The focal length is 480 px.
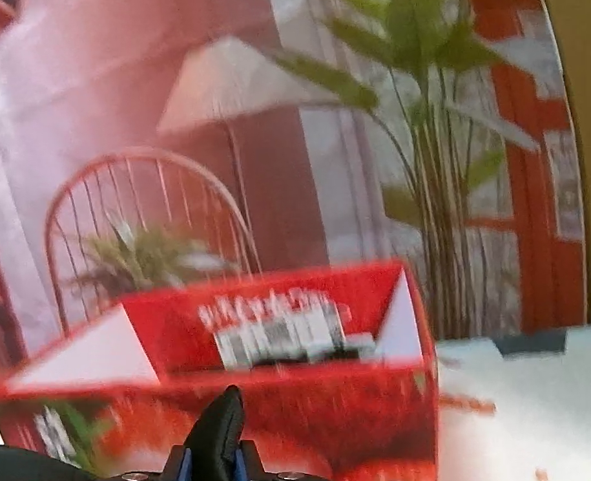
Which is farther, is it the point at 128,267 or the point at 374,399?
the point at 128,267

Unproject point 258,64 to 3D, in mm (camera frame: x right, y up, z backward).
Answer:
(-45, 260, -678)

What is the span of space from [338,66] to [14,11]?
0.613m

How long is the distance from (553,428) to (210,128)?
59.7cm

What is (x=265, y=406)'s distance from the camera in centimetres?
24.2

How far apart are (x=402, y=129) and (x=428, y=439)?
503 mm

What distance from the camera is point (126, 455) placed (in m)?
0.266

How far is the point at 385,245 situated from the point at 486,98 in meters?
0.262

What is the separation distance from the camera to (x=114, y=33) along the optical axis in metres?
0.711

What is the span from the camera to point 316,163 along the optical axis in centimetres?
69.3

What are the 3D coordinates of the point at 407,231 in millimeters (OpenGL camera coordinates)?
(160, 16, -682)

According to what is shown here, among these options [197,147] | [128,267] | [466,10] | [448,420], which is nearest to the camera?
[448,420]

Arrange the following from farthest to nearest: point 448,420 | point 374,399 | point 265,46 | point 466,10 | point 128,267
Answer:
point 128,267 > point 265,46 > point 466,10 > point 448,420 > point 374,399

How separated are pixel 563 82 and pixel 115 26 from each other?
0.681m

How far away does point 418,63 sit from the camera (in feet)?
2.063

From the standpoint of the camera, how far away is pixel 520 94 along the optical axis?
60.2 centimetres

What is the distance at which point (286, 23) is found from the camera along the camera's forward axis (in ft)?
2.152

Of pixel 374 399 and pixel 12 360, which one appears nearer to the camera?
pixel 374 399

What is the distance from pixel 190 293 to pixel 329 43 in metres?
0.411

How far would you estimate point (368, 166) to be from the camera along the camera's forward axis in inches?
26.69

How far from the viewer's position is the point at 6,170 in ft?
2.655

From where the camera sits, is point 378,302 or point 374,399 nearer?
point 374,399

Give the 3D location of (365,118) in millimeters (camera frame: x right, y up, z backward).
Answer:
(101, 173, -664)
